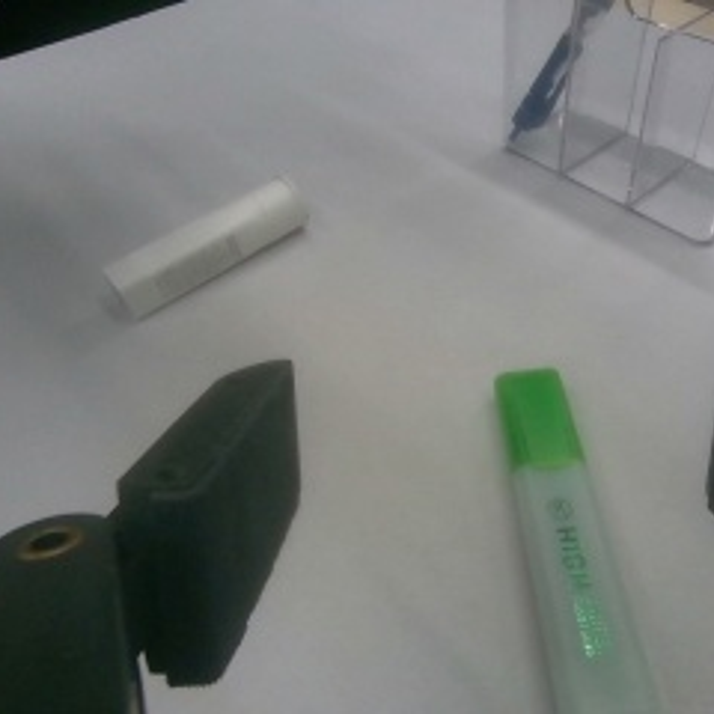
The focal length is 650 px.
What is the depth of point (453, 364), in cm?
25.0
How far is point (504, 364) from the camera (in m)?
0.25
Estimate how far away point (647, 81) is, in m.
0.26
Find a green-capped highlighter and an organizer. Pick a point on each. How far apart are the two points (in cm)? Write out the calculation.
Green-capped highlighter: pixel (602, 676), depth ≈ 16.0 cm
Organizer: pixel (653, 84), depth ≈ 26.0 cm
Gap across the image ≈ 19.5 cm
Depth gap = 26.0 - 16.0 = 10.0 cm
Straight-line distance = √(gap across the image² + depth gap²) = √(19.5² + 10.0²) = 21.9 cm
